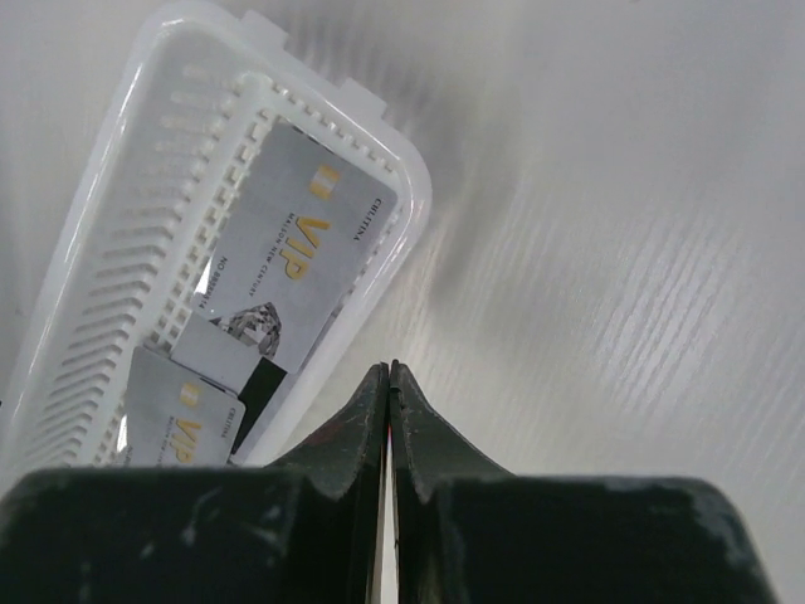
Prompt: Output the position of the grey credit card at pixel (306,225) relative to the camera: x, y, z in mm, axes x right, y down, z forward.
Response: -37, -31, 187

